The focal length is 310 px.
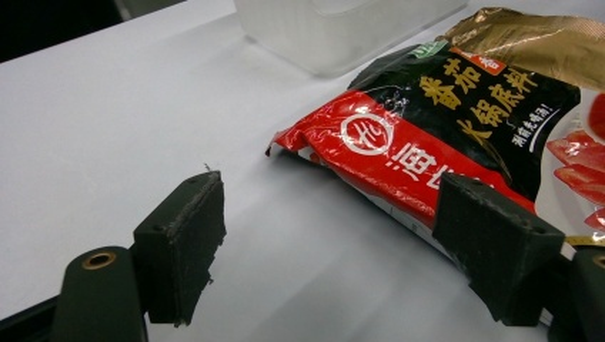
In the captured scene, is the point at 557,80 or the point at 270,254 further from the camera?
the point at 557,80

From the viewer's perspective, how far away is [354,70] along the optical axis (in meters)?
0.244

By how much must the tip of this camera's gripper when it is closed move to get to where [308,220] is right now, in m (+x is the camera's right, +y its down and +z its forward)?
(-0.006, 0.018, 0.047)

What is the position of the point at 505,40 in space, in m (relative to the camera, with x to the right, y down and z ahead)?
(0.135, -0.087, 0.205)

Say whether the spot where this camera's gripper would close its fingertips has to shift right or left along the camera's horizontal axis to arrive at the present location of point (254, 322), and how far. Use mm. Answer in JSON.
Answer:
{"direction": "left", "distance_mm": 30}

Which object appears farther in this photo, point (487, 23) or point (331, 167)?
point (487, 23)

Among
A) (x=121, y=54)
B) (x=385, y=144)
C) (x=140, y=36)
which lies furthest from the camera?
(x=140, y=36)

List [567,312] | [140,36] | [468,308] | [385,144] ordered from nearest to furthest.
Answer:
[567,312] < [468,308] < [385,144] < [140,36]

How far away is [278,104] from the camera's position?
0.746 feet

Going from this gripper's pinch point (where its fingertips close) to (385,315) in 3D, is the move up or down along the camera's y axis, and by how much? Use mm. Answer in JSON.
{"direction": "down", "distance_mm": 53}

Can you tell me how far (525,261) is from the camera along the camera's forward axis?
0.067 meters

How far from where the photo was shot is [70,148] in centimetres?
20.9

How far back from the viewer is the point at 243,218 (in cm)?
16.4

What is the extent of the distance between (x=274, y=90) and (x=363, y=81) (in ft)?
0.271

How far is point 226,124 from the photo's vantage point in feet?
0.709

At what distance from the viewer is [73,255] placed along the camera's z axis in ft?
0.508

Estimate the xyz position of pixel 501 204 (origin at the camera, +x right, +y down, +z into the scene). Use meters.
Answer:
(0.049, 0.008, 0.076)

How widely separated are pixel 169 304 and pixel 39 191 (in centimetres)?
17.5

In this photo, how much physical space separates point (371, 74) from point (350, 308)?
0.135m

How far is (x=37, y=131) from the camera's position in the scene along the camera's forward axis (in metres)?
0.224

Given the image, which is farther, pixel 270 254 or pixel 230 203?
pixel 230 203

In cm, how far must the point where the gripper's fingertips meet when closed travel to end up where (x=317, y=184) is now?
6.2

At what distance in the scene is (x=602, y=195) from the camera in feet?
0.420

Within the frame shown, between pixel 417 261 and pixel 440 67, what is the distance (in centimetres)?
11.3

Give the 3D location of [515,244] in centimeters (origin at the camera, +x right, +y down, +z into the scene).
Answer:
(4.8, 1.6, 6.9)

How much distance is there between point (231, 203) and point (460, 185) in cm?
11.9

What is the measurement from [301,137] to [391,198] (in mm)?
54
